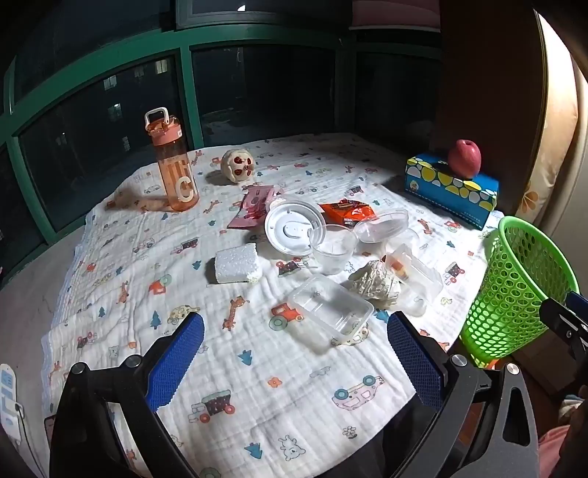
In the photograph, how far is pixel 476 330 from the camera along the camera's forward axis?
34.6cm

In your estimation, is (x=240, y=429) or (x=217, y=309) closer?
(x=240, y=429)

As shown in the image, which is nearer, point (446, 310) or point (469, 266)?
point (446, 310)

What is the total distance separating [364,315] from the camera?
242 millimetres

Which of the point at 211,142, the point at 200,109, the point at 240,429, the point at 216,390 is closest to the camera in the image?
the point at 240,429

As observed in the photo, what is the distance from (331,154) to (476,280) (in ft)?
1.87

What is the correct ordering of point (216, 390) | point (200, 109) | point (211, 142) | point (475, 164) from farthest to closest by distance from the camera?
1. point (211, 142)
2. point (200, 109)
3. point (475, 164)
4. point (216, 390)

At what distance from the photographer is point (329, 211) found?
0.39 m

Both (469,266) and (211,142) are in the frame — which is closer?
(469,266)

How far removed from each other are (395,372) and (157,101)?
0.80 meters

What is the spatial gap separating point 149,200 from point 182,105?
11.76 inches

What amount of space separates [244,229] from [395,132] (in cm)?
70.1

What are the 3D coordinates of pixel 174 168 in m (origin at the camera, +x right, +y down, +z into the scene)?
(-0.248, -0.171, 0.403)

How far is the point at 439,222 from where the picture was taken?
1.295 ft

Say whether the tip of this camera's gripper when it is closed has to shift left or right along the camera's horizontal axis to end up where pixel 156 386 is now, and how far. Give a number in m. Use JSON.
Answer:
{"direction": "left", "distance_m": 0.048}

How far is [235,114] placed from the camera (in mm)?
629

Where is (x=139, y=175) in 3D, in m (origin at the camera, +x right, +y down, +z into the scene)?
(-0.466, -0.225, 0.544)

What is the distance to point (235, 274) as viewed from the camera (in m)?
0.30

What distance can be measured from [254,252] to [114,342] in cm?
25.5

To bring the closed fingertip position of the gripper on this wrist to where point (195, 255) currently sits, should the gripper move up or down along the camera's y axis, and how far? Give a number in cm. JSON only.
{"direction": "up", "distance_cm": 2.6}

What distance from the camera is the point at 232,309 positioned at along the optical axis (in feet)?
0.91

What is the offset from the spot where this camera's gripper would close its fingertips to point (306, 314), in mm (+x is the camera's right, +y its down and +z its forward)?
(16, 44, 139)

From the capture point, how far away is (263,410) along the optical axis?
0.601ft

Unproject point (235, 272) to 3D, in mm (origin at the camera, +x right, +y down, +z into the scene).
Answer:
(-80, 30, 304)

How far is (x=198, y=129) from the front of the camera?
0.58 m

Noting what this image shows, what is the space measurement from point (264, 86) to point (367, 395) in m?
0.84

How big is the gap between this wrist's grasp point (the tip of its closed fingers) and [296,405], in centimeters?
13.1
